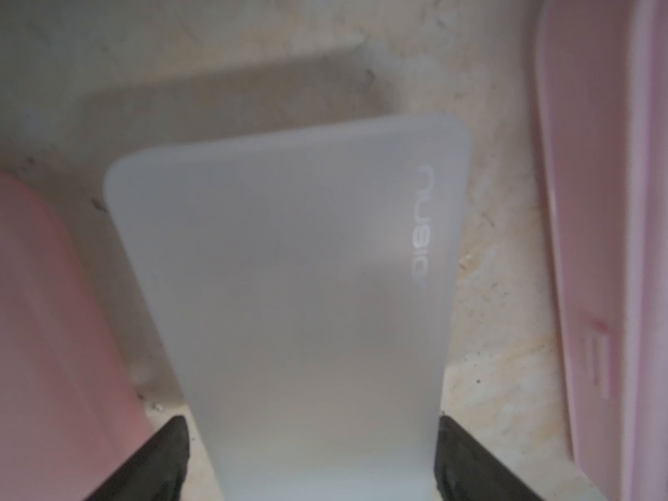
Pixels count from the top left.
Does the end effector need a leftward or rightward shift to align with the pink case @ x=60, y=416? Left.
What vertical correction in the tool frame aligns the tool tip with the pink case @ x=60, y=416? Up 5 mm.
depth from camera for the pink case @ x=60, y=416 91 mm.
